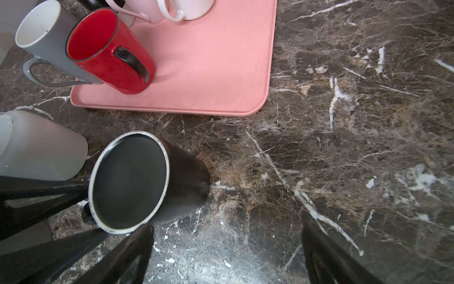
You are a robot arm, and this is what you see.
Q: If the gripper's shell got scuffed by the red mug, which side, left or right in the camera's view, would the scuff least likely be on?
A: Right.
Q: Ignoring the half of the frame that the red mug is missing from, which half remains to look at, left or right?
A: Left.
